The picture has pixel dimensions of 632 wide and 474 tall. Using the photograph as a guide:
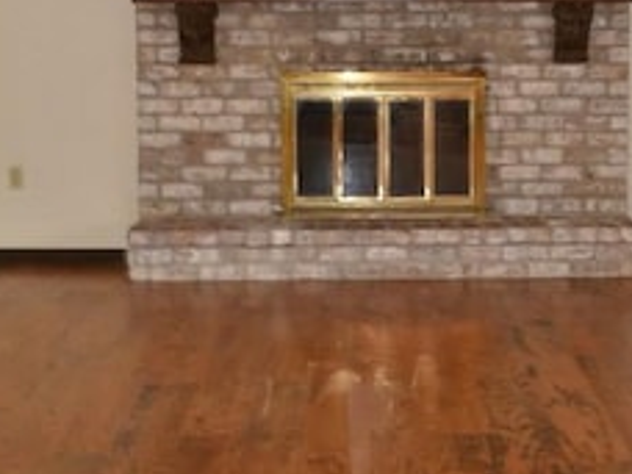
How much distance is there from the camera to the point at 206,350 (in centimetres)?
499

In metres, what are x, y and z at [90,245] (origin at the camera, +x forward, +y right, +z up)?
(6.60, -1.09, -0.03)

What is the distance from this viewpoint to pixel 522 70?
20.9 feet

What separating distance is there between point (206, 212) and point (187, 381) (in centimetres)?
197

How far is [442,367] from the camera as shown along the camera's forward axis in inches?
185

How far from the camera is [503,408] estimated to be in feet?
13.9

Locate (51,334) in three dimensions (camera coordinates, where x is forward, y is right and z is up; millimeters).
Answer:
(5272, -1013, -365)

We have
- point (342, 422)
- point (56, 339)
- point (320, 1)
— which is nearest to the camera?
point (342, 422)

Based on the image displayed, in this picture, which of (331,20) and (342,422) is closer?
(342,422)

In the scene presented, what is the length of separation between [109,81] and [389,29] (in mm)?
1369

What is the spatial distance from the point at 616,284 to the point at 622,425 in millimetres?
2062

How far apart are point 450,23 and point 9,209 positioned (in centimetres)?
232

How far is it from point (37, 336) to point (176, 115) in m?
1.57

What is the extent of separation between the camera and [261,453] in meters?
3.86

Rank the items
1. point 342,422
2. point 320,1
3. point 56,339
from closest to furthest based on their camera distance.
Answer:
1. point 342,422
2. point 56,339
3. point 320,1

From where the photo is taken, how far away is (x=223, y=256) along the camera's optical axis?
6.17m

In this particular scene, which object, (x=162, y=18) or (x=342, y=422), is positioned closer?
(x=342, y=422)

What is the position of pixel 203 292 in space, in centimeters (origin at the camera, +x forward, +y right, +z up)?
(594, -49, -24)

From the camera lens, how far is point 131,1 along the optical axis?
6353mm

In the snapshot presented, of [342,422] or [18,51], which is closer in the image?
[342,422]

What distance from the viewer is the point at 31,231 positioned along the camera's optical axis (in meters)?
6.60

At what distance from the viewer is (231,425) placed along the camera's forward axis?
4122 mm

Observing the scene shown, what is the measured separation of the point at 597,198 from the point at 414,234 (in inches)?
39.0
